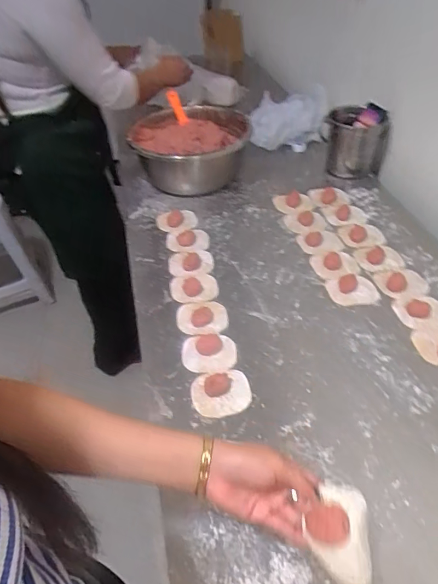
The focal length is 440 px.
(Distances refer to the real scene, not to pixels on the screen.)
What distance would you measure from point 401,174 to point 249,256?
41.0cm

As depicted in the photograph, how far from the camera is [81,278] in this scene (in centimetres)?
130.4

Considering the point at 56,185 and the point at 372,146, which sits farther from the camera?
the point at 56,185

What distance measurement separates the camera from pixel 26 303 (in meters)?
1.89

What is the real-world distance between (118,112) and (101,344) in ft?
2.44

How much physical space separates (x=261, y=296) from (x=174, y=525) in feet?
1.31

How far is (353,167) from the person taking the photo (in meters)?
1.08

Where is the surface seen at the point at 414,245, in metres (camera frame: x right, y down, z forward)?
(0.383, -0.092, 0.860)

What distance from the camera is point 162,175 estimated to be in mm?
1022

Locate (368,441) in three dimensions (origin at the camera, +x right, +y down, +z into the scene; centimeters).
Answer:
(19.4, 19.3, 57.0)

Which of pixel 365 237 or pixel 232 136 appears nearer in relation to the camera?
pixel 365 237

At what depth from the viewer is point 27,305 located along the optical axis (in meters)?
1.90

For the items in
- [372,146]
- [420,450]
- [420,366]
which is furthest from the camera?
[372,146]

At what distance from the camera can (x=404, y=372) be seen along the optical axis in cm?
63.9

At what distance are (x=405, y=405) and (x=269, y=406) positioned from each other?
0.19 metres

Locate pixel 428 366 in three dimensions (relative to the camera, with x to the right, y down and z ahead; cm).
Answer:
(30.9, 11.0, 64.8)

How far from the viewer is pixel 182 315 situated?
75.3cm

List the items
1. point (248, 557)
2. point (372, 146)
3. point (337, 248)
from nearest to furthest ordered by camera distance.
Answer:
point (248, 557) → point (337, 248) → point (372, 146)

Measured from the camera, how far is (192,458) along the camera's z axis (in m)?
0.41

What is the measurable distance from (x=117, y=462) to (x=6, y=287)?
1660 millimetres

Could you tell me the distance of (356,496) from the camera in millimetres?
423

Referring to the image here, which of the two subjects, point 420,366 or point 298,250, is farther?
point 298,250

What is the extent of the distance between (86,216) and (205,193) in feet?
1.10
